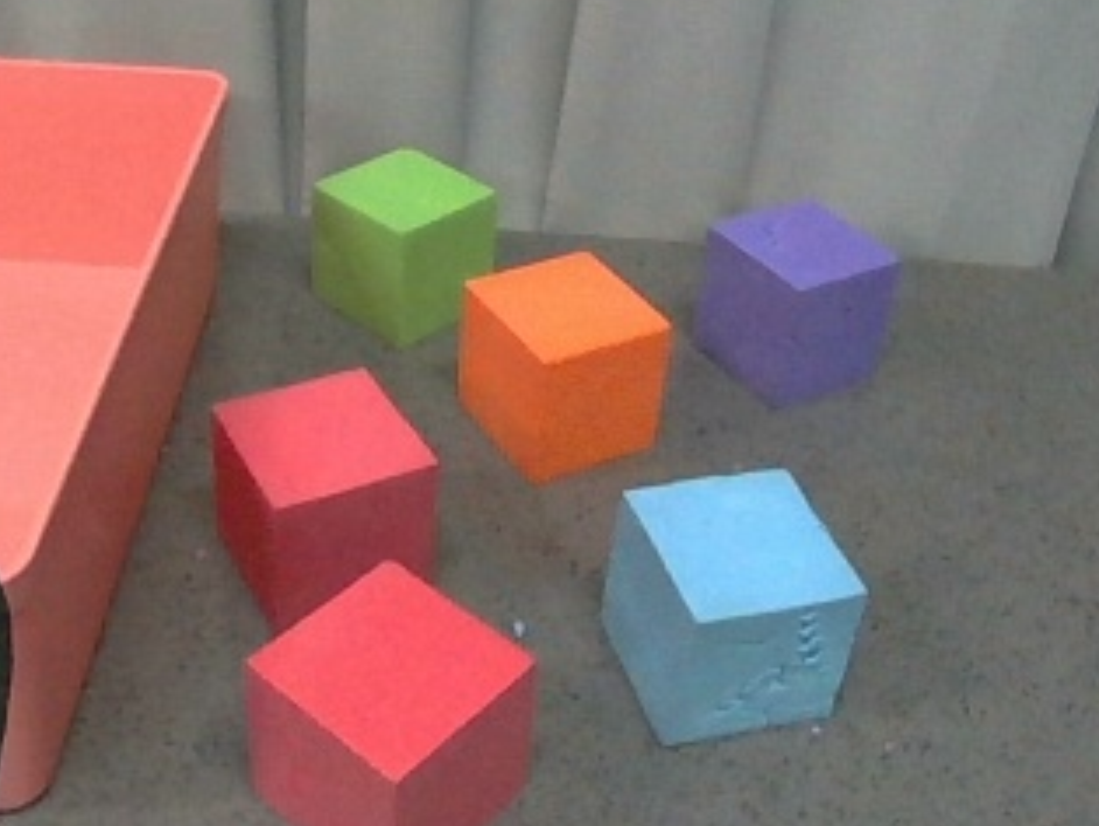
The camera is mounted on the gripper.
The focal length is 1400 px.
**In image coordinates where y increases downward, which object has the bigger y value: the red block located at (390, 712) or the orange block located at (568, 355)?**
the red block

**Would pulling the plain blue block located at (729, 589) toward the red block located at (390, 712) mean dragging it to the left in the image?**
yes

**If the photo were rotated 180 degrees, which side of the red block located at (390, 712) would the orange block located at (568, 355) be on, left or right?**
left

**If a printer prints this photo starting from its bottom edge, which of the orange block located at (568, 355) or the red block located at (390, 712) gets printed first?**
the red block

